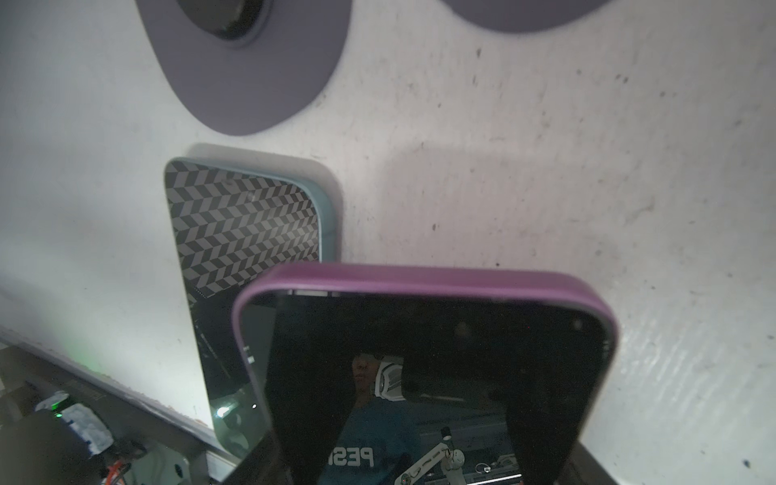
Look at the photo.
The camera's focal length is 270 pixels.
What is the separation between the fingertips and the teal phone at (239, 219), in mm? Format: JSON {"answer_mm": 90}
